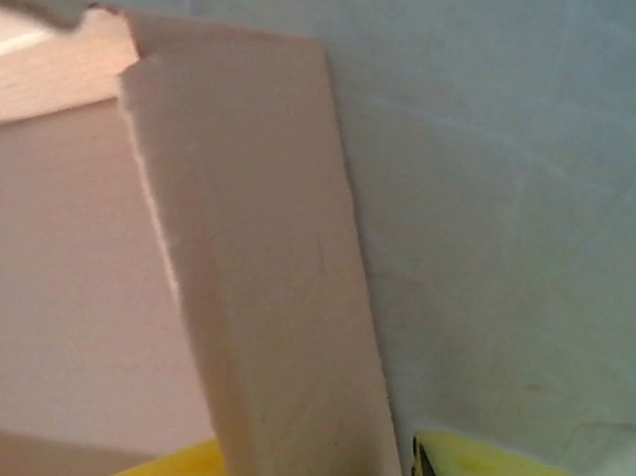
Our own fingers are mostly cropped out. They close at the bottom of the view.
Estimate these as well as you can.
find the forward offset of the box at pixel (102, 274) from the fingertips along the gripper's axis
I need it in cm.
4.1 cm
how much to move the arm left or right and up or down so it lines up with the box
I need it in cm.
Left 4.8 cm, up 1.0 cm
